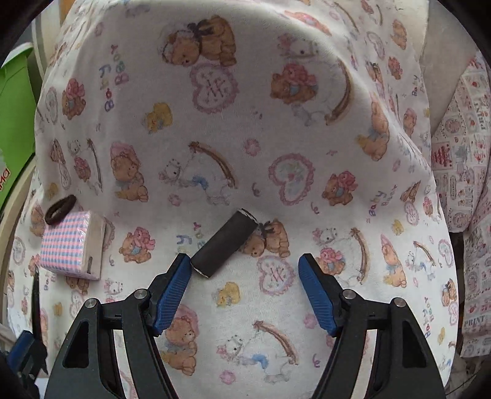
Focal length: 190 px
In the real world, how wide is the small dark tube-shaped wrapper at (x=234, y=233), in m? About 0.017 m
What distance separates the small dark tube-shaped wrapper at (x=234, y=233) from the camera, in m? About 0.120 m
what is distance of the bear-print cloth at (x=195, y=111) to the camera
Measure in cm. About 9.0 cm
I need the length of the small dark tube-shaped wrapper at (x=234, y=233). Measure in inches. About 2.0 in
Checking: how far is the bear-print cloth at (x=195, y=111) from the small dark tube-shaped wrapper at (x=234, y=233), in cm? About 7.7 cm
